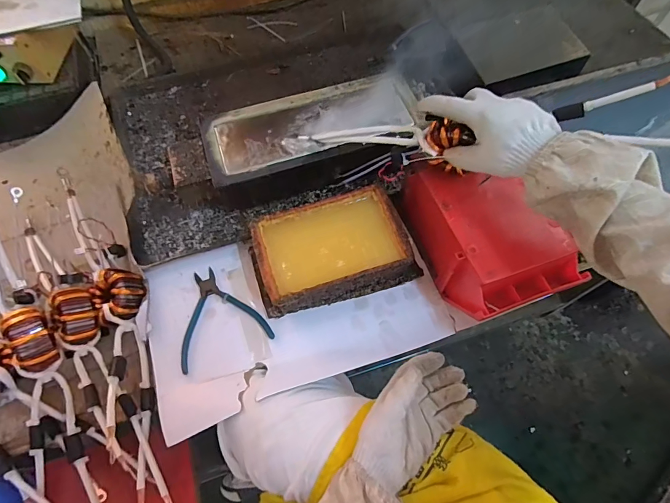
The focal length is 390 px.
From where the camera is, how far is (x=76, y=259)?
61.5 cm

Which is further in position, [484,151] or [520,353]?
[520,353]

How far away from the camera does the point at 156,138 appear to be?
2.333 ft

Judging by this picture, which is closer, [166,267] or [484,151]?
[484,151]

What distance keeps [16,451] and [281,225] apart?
1.492 ft

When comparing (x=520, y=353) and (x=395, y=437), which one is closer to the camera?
(x=395, y=437)

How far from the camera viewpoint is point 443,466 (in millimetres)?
427

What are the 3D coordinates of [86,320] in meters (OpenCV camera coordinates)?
(-0.331, 0.091, 0.525)

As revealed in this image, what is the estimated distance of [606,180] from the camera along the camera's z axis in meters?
0.349

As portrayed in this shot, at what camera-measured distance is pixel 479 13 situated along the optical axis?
30.34 inches

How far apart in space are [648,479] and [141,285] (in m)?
1.439

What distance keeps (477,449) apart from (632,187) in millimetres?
321

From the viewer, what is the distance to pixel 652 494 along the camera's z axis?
43.95 inches

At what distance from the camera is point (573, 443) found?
119.1cm

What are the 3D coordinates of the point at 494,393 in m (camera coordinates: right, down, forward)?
(0.495, 0.441, 1.222)

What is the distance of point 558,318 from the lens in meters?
1.352

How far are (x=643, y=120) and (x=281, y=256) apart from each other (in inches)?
32.37

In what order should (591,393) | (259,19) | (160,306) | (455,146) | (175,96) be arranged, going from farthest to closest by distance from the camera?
1. (591,393)
2. (259,19)
3. (175,96)
4. (160,306)
5. (455,146)

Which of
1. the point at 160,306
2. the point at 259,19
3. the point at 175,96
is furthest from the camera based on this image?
the point at 259,19

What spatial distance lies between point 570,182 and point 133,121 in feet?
2.362

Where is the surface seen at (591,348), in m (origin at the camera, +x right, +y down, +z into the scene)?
(0.860, 0.325, 1.324)

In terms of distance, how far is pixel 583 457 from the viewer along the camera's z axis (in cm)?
117.0

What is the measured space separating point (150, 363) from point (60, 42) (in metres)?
0.644
